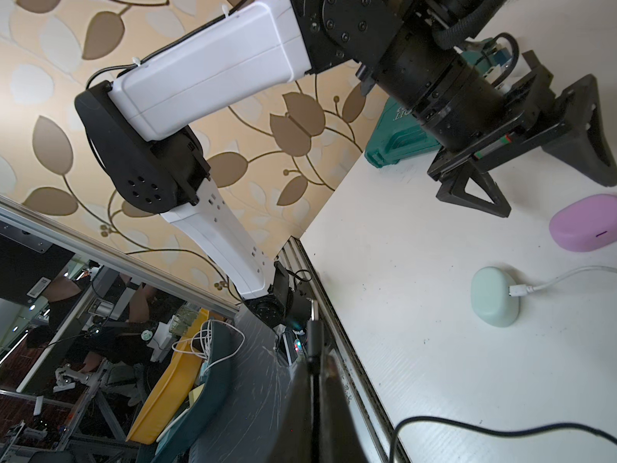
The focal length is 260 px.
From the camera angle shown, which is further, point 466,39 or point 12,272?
point 12,272

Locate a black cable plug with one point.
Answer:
(314,323)

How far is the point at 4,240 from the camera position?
0.701 meters

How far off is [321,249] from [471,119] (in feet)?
1.475

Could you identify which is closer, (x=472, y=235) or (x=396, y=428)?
(x=396, y=428)

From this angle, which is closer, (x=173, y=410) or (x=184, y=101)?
(x=184, y=101)

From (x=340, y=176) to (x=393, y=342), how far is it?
1.786ft

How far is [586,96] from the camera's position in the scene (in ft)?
0.603

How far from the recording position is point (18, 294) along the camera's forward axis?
70.3cm

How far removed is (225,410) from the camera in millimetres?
619

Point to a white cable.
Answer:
(521, 289)

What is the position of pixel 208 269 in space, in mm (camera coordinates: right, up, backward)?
(-305, -107, -798)

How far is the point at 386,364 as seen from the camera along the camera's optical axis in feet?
1.167

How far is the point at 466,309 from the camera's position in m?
0.309

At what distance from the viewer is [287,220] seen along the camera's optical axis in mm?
816

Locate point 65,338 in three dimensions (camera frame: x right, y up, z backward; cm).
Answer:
(-72.0, -29.5, -78.2)

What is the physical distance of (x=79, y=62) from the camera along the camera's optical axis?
0.540 metres

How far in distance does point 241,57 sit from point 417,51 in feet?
0.494

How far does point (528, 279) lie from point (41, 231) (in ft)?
3.074
